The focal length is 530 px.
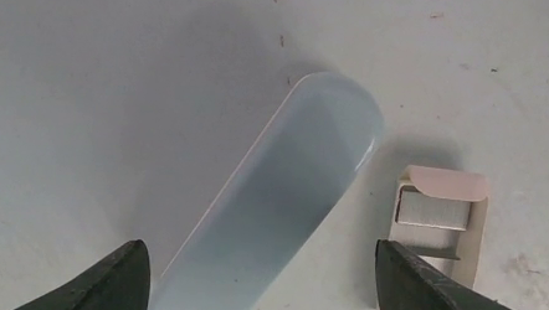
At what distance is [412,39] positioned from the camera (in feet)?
0.650

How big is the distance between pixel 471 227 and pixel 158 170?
0.118 metres

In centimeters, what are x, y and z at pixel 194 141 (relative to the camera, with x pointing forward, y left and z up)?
(20.0, 3.0, 0.5)

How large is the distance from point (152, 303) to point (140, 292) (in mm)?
34

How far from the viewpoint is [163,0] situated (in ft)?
0.639

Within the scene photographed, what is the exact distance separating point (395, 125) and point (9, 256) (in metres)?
0.156

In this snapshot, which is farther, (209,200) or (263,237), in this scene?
(209,200)

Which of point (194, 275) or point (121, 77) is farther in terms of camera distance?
point (121, 77)

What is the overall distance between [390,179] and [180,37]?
0.094 m

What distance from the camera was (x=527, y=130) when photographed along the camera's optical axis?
202mm

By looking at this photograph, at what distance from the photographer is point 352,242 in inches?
8.05

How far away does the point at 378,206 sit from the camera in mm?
203

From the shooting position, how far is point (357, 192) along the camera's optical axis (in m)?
0.203

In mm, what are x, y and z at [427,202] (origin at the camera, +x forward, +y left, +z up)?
(195, -56, -18)

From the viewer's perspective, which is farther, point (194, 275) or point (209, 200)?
point (209, 200)

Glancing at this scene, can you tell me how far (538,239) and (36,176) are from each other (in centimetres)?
19.4

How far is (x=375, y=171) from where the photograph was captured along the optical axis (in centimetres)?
20.2

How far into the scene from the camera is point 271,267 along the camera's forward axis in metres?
0.158

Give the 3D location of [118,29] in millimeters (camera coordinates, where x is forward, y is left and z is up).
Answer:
(195, 57, 45)

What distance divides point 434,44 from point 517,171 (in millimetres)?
58

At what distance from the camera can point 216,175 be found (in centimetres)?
20.1
